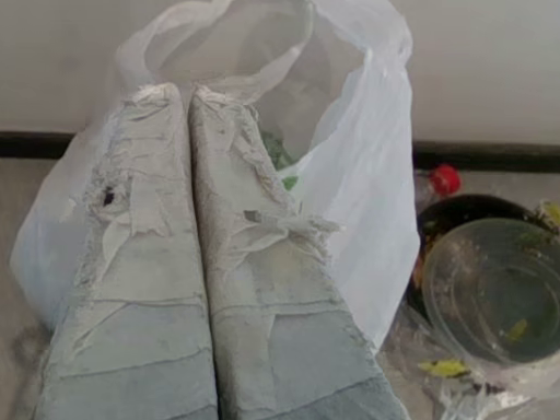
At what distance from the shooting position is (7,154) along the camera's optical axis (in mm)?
800

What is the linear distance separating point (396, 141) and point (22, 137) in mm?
511

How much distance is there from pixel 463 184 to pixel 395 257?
407mm

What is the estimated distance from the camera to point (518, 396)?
2.439ft

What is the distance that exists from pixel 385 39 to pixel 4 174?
21.18 inches

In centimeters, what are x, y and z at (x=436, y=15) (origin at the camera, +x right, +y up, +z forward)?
(13.4, 17.3, 65.7)

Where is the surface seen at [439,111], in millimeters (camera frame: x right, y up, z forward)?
(162, 106, 796)

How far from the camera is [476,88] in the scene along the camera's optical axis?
0.763 m

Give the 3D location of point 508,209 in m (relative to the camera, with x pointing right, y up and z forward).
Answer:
(0.222, 0.003, 0.779)

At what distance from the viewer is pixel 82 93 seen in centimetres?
71.8

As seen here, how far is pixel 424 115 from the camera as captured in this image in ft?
2.620

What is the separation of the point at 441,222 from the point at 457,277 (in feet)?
0.198

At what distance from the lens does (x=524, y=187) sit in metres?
0.884

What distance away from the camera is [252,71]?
695 mm

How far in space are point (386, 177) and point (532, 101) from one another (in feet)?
1.352

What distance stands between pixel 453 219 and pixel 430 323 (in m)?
0.118

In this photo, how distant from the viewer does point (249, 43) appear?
0.656 m

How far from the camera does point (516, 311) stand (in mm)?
733
